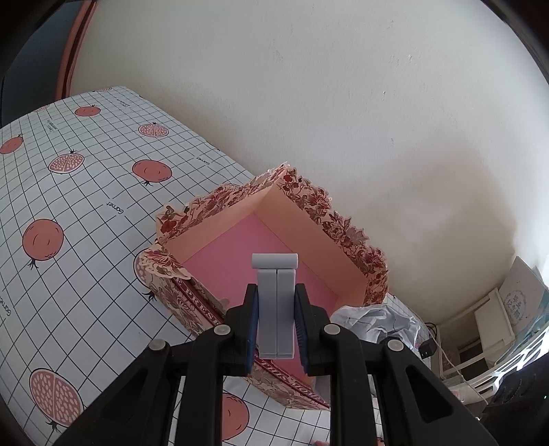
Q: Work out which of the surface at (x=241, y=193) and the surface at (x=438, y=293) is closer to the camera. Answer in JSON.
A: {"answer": "surface at (x=241, y=193)"}
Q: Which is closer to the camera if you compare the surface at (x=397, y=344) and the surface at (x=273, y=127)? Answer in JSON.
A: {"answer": "surface at (x=397, y=344)"}
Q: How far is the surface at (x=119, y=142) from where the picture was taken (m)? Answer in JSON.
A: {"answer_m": 0.272}
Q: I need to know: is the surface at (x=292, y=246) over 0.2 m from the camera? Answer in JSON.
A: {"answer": true}
